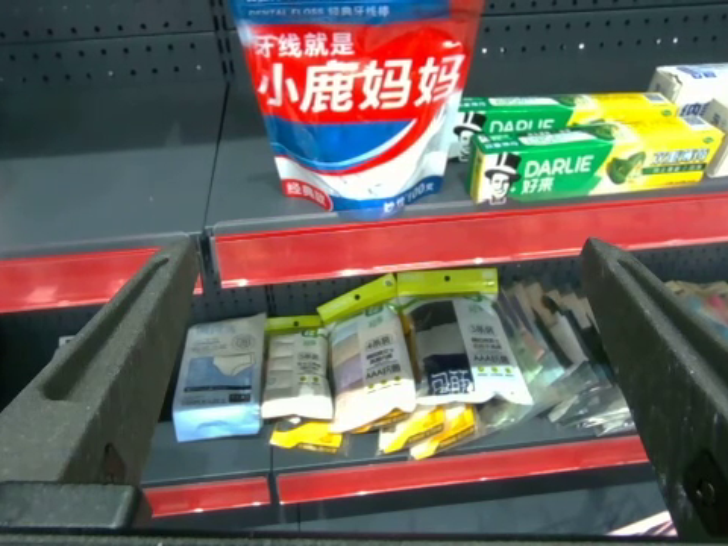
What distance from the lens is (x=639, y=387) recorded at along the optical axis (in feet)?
0.335

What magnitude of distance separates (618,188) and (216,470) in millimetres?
656

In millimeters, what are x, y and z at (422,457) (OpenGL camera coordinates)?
(103, -322, -858)

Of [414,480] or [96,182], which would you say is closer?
[96,182]

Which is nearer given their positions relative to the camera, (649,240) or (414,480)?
(649,240)

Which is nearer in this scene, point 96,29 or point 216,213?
point 216,213

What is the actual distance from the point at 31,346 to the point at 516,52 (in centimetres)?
85.4

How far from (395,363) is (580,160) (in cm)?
50.5

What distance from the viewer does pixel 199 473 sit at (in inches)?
28.66

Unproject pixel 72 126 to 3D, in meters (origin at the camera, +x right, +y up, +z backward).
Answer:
(-0.302, 0.152, -0.493)

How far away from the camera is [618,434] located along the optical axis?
1054 mm

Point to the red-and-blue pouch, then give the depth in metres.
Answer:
(355, 99), 0.326 metres

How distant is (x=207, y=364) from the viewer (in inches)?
30.71

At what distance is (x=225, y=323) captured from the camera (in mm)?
834

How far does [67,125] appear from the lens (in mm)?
494

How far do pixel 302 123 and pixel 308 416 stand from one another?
1.863ft

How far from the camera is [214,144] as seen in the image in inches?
18.47

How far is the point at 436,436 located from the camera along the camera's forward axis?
2.758ft
